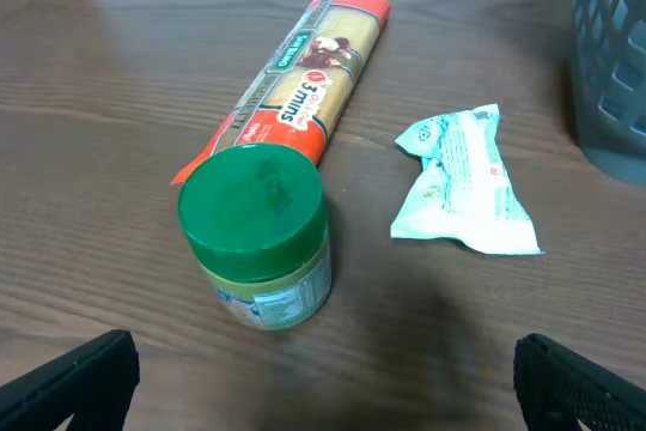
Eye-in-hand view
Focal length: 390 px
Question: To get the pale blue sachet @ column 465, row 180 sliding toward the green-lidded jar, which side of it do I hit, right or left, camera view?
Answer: right

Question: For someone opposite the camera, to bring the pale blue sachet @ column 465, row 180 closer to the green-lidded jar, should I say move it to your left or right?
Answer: right

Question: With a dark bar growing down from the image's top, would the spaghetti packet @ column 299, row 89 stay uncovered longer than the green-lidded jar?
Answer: no

